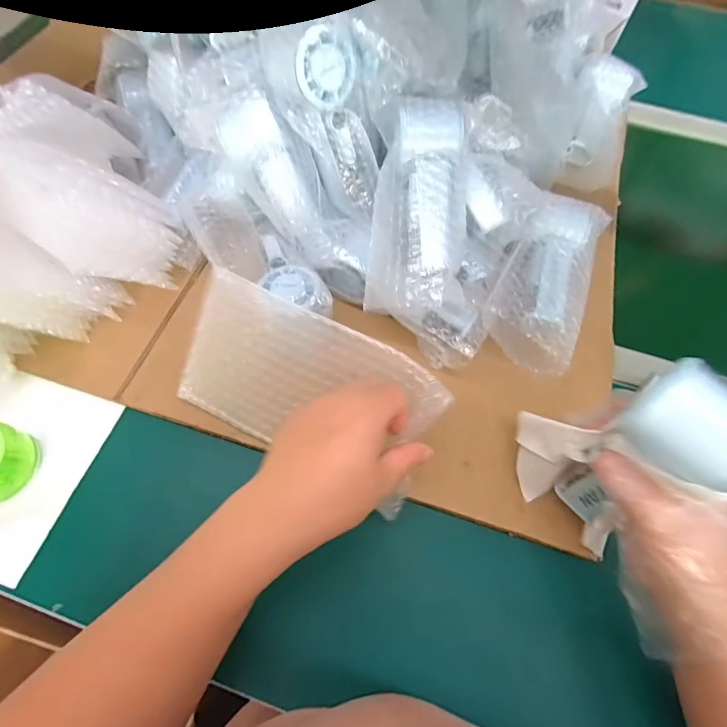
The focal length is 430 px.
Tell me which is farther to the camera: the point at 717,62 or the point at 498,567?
the point at 717,62

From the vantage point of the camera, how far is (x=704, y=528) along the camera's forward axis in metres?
0.246

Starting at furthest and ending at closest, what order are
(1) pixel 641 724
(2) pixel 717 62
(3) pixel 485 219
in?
1. (2) pixel 717 62
2. (3) pixel 485 219
3. (1) pixel 641 724

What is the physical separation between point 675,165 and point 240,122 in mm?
1263

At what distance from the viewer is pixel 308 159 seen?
0.391 metres

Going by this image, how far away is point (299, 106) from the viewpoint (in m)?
0.360

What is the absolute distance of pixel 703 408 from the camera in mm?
221

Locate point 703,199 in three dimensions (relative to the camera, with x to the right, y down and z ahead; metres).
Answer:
(0.906, -0.437, 1.139)

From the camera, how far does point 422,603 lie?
36.4cm

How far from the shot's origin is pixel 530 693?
0.326m

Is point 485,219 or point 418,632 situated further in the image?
point 485,219

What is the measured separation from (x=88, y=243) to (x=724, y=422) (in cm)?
45.3

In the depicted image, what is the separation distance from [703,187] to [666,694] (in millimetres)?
1265

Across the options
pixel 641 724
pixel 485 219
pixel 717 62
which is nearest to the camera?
pixel 641 724

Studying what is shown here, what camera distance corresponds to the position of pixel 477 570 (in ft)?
1.207

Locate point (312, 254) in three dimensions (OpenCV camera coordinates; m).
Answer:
(-0.047, -0.101, 0.397)

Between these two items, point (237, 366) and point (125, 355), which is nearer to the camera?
point (237, 366)

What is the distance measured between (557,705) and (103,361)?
480 millimetres

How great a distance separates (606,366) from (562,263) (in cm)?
11.2

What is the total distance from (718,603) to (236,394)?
1.132ft

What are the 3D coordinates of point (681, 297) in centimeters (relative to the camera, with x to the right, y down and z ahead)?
(98.6, -20.3, 132.4)

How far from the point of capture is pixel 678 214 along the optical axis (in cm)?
120.9

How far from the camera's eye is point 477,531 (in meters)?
0.377
